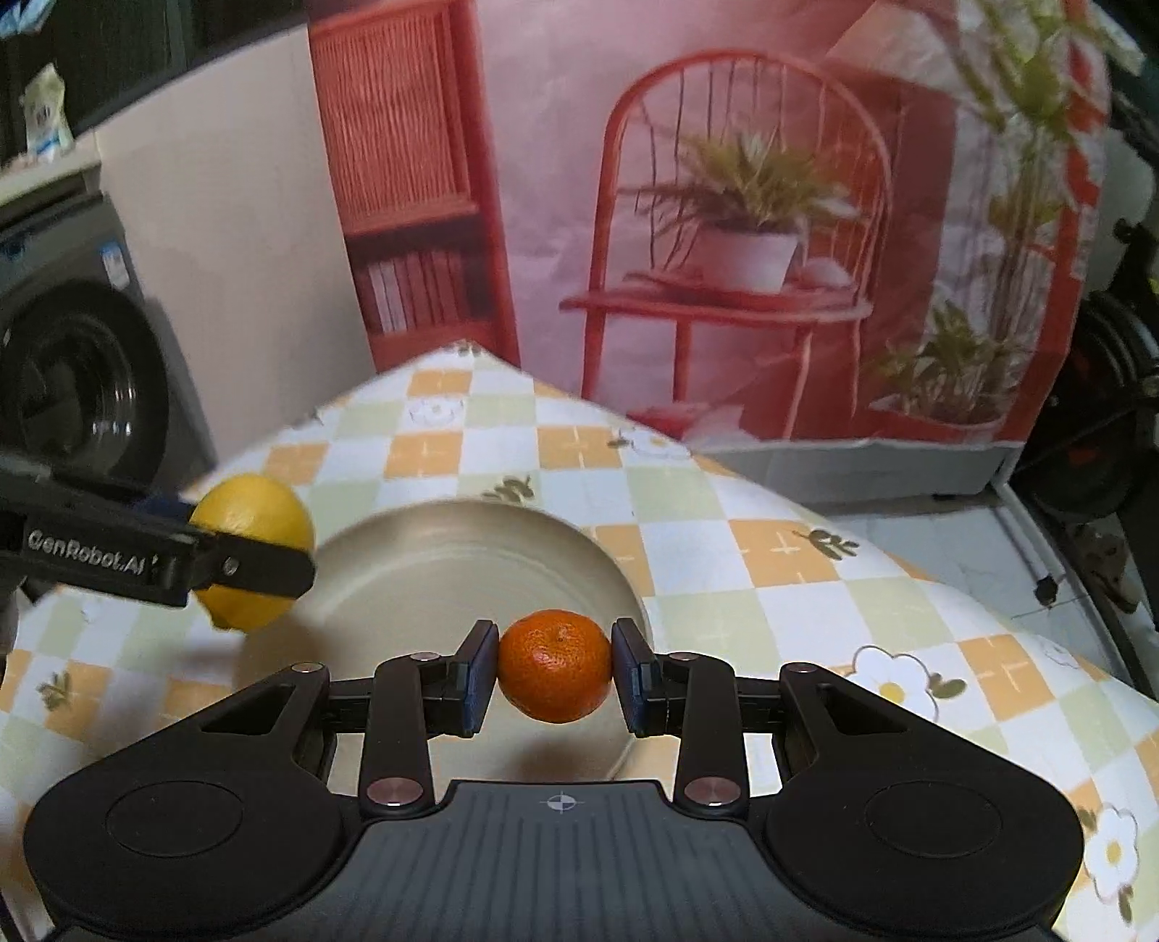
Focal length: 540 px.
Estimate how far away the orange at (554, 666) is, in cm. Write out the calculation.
Real span ≈ 3.1 cm
Edge pixels: (551, 723), (558, 610)
Span in pixels = sqrt((558 - 551)^2 + (723 - 610)^2) = 113 px
Depth = focal length * real span / span in pixels = 540 * 3.1 / 113 = 14.8 cm
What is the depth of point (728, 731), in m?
0.071
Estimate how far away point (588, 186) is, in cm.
58.1
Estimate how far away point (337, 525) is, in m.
0.332
